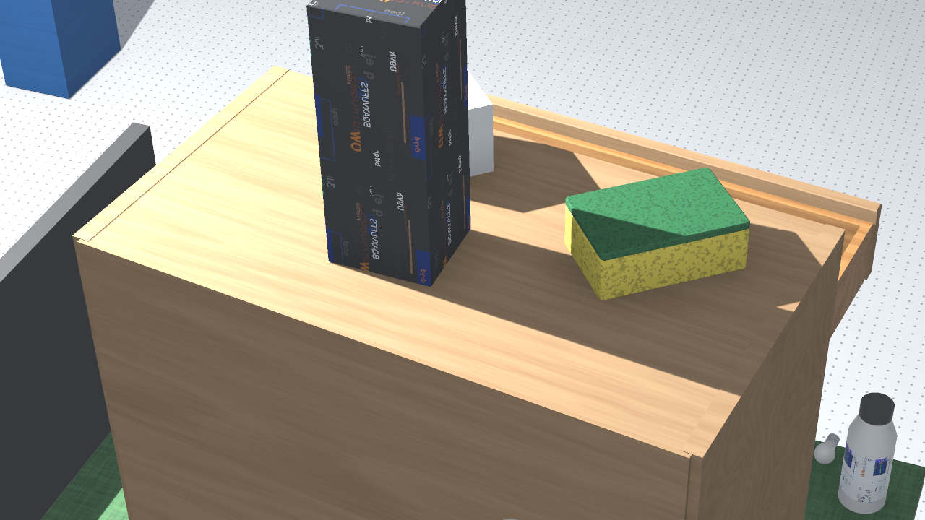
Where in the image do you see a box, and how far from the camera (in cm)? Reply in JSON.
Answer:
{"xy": [392, 132], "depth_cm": 109.9}

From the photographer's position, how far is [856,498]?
1.607m

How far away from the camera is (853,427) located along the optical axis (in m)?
1.576

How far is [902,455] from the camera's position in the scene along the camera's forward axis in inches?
102.66

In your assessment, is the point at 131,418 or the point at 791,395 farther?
the point at 131,418

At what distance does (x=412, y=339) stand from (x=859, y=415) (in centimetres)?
59.5

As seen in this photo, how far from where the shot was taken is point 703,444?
3.418 feet

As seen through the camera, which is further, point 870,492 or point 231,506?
point 870,492

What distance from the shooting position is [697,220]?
3.779 feet

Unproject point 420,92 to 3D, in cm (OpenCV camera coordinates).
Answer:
(-2.6, -10.3, 107.2)

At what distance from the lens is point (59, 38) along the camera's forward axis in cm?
335.4

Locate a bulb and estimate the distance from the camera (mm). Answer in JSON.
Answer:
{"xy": [827, 449], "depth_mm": 1656}

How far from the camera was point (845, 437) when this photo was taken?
2.641 metres

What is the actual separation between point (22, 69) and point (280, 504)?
2349 mm

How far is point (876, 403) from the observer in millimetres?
1560

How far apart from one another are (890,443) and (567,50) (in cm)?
207.2

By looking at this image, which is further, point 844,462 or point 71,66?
point 71,66

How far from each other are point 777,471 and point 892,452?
37.6cm

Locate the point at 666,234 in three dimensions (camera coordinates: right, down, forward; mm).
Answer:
(134, -17, 1141)
